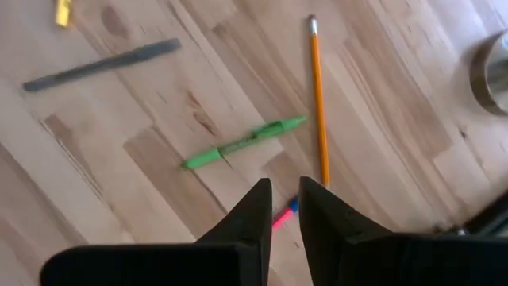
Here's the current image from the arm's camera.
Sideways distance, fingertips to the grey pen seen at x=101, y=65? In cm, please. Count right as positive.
-16.5

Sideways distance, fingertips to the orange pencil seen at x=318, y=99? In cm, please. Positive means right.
5.3

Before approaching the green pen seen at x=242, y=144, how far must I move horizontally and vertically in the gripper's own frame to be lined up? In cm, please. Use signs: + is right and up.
[-2.8, -4.0]

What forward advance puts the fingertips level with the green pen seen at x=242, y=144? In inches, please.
6.1

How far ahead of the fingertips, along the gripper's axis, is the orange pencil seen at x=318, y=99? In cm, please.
17.7

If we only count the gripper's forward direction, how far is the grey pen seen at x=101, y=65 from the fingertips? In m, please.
0.165

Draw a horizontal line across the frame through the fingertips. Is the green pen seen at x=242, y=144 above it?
yes

